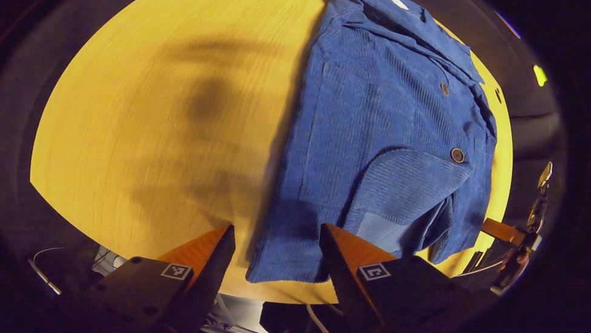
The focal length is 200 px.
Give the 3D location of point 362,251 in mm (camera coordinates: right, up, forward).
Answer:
(42, -59, 103)

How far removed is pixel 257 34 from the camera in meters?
0.152

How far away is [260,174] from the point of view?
6.05 inches

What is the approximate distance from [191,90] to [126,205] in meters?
0.141

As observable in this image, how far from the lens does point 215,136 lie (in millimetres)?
147

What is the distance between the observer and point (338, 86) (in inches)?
6.16

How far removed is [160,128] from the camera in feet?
0.451

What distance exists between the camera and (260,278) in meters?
0.143

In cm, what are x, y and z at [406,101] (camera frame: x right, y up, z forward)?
(11.9, 7.6, 16.9)

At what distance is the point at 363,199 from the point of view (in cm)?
15.8

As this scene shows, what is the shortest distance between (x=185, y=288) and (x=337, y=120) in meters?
0.166

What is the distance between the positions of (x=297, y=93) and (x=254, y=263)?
0.563ft

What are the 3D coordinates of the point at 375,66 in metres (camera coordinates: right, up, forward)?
(0.085, 0.114, 0.162)

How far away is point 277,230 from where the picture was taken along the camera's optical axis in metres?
0.146

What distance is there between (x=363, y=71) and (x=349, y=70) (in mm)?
15

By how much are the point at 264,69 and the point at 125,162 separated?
166mm

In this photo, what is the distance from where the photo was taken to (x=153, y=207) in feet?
0.447

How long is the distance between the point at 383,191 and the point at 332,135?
0.242ft
